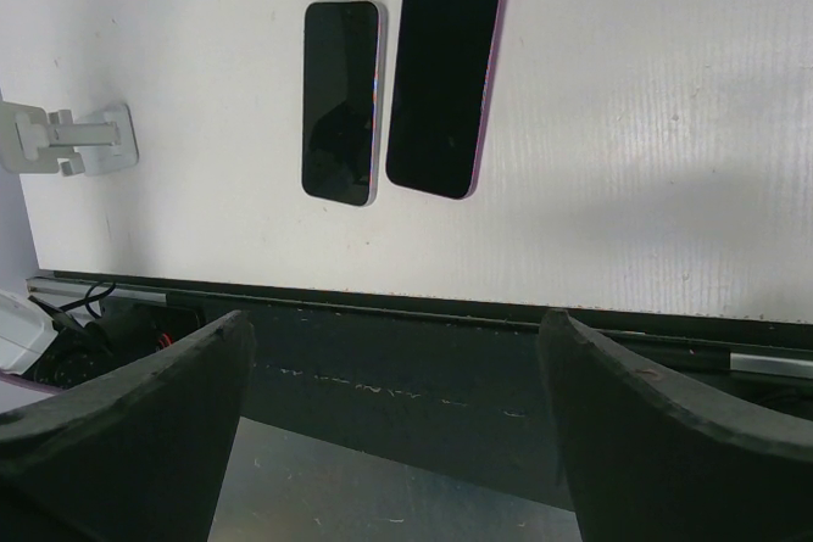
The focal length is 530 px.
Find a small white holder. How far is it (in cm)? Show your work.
Position in the image: (46, 143)
Edges: (62, 173), (63, 110)
Apparent size = sqrt((63 - 62)^2 + (173 - 110)^2) = 63 px
Actual size ≈ 6.4 cm
Distance = focal length * actual size / apparent size = 530 * 6.4 / 63 = 53.8 cm
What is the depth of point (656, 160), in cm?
29.5
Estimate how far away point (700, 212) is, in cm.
28.9
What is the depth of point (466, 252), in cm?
37.2
